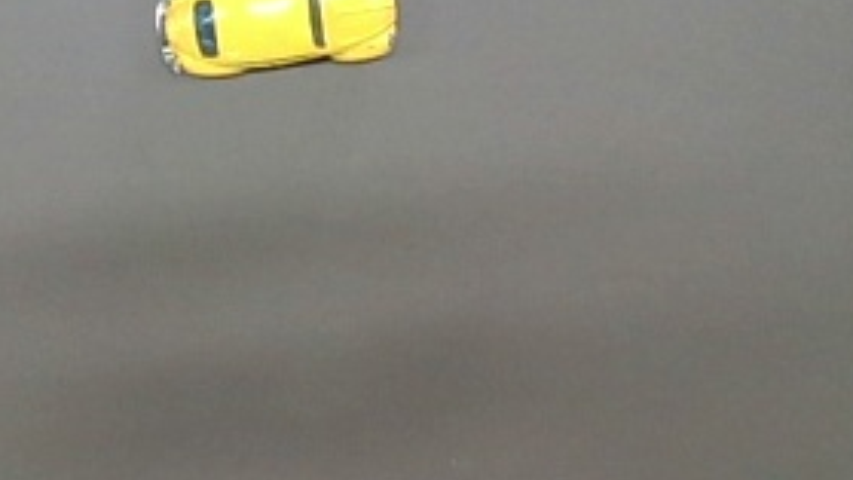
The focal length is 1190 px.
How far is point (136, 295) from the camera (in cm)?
58.4
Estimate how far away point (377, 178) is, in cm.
57.5
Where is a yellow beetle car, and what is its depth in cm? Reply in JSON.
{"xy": [224, 25], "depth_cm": 52.7}
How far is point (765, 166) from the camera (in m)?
0.578
